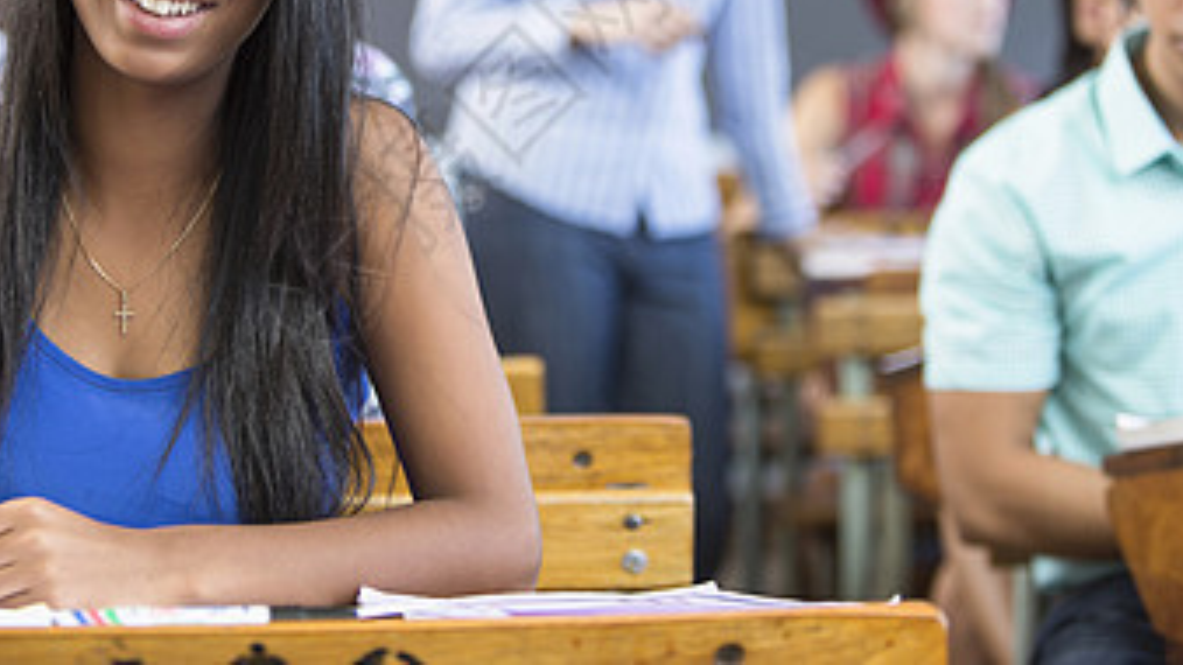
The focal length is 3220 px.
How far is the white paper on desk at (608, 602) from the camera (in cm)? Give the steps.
Edge pixels: (356, 607), (803, 602)
Real span ≈ 18.9 cm
Apparent span = sqrt((803 - 356)^2 + (607 - 602)^2) = 447 px
Distance = focal length * real span / apparent span = 3220 * 18.9 / 447 = 136.1 cm
